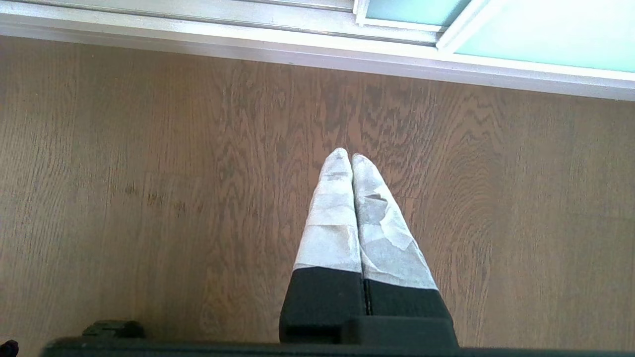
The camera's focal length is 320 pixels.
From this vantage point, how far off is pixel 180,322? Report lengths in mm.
~583 mm

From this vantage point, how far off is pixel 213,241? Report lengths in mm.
~584 mm

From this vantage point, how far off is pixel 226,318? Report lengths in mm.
~585 mm

